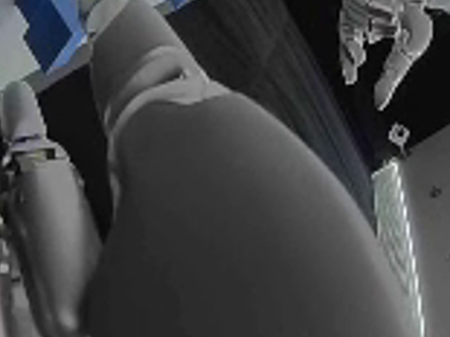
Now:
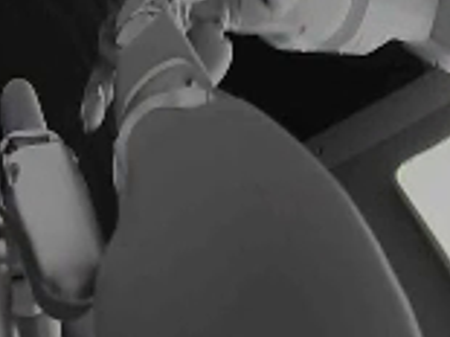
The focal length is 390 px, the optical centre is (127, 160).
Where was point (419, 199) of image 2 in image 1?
out of view
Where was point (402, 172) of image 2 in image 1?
out of view
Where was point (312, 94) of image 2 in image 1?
out of view
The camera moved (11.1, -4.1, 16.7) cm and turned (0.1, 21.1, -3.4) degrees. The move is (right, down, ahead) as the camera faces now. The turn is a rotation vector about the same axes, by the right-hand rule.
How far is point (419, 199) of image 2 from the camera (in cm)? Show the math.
Same point in image 1: out of view, so can't triangulate
Estimated depth ≈ 194.7 cm
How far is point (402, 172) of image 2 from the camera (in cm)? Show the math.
Same point in image 1: out of view, so can't triangulate
Estimated depth ≈ 215.8 cm
